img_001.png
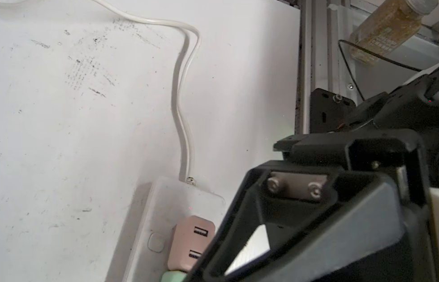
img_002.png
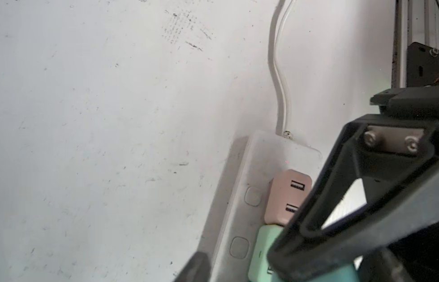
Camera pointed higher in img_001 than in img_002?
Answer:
Yes.
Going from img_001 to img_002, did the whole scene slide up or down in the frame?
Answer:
Up.
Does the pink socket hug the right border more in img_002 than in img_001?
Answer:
Yes.
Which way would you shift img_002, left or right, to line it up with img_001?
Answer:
Left.
